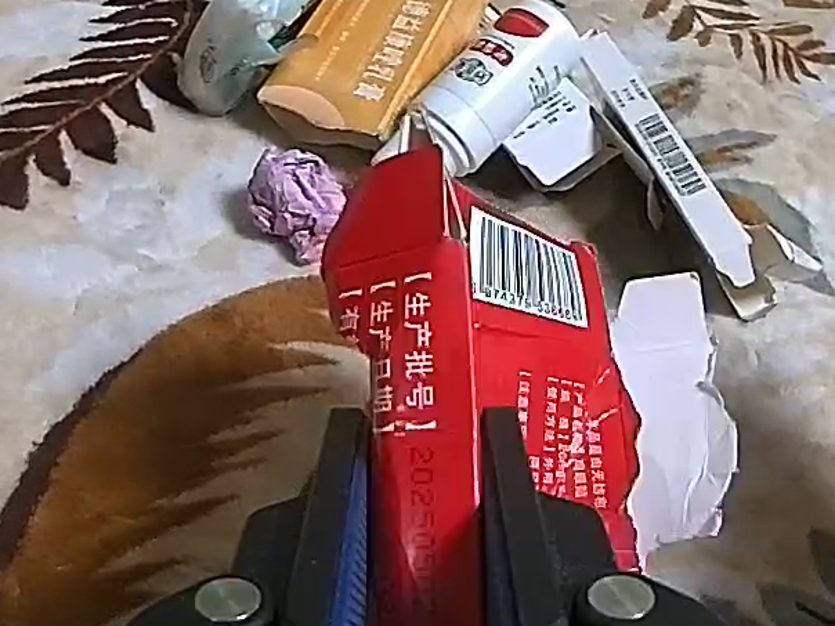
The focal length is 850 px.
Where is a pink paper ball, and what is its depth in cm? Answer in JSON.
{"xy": [297, 196], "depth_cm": 23.8}
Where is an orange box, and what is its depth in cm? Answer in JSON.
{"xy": [394, 18], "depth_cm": 28.5}
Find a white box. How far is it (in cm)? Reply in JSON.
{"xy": [669, 156], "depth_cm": 26.8}
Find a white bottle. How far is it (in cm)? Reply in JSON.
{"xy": [495, 96], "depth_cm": 26.0}
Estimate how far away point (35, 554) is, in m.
0.15
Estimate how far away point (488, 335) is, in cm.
13.0
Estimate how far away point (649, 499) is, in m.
0.14
